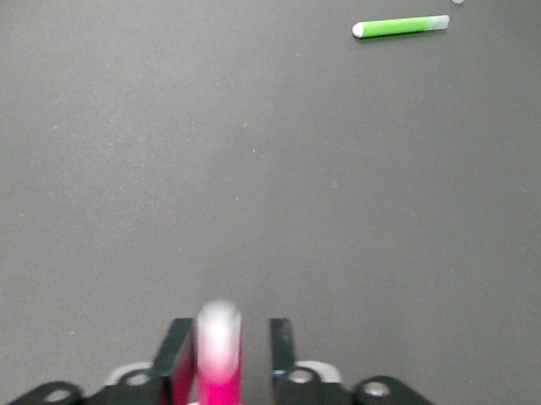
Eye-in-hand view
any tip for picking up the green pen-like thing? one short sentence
Grip it across the middle of its barrel, gently, since it could roll.
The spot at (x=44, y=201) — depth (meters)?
0.307m
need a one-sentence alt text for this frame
Dark gripper fingers with a pink, white-ended object between them, above a plain grey surface with a green and white marker near the top.
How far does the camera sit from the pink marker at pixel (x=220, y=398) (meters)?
0.151m
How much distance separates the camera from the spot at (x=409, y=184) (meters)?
0.389m
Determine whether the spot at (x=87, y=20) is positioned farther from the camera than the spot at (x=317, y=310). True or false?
True
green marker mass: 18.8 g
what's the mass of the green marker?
18.8 g
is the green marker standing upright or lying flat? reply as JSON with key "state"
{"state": "lying flat"}
